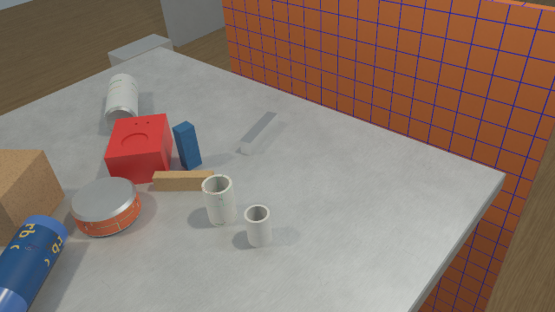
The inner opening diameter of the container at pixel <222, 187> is 3.1 centimetres.
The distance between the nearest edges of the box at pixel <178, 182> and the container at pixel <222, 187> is 3.6 centimetres.
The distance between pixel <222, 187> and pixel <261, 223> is 8.8 centimetres.
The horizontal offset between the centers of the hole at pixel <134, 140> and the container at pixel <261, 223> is 23.6 centimetres.
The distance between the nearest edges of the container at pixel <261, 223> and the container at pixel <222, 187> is 3.0 centimetres.
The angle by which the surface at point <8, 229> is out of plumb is 0°.
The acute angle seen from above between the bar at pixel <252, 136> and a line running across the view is 63°.
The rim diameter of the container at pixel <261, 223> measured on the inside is 2.5 centimetres.
